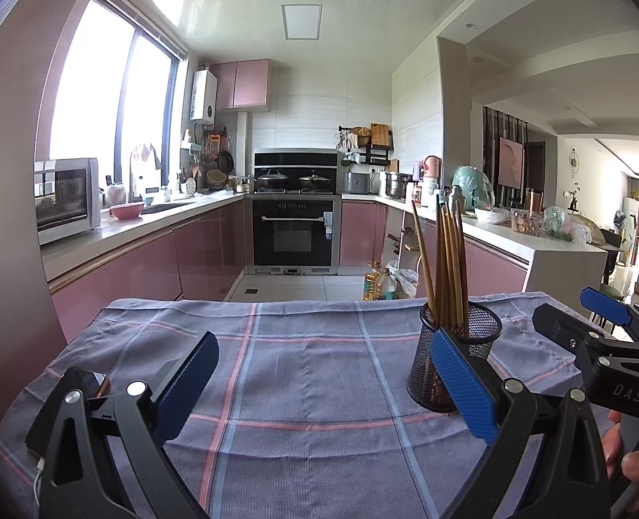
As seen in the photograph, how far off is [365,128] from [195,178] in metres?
1.92

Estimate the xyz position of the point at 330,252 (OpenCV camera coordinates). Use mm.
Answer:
(107, -68, 2590)

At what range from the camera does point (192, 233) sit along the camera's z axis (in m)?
1.29

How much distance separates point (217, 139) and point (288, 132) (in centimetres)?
80.7

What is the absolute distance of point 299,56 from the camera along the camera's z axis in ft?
7.21

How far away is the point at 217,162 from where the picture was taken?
2.63 meters

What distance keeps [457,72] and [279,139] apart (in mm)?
1991

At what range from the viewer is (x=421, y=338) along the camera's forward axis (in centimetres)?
25.2

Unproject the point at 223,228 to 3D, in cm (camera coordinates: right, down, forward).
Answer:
(-72.6, -23.2, 190.4)

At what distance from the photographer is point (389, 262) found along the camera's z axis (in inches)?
85.06

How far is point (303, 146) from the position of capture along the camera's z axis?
278.7 centimetres

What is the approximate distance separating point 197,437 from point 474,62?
3.21 m

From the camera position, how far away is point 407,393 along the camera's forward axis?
261 mm

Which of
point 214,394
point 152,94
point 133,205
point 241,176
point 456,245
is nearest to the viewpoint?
point 214,394

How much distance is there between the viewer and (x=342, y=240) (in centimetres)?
255.5

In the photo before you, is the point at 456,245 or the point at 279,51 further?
the point at 279,51

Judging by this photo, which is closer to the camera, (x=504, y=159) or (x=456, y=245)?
(x=456, y=245)
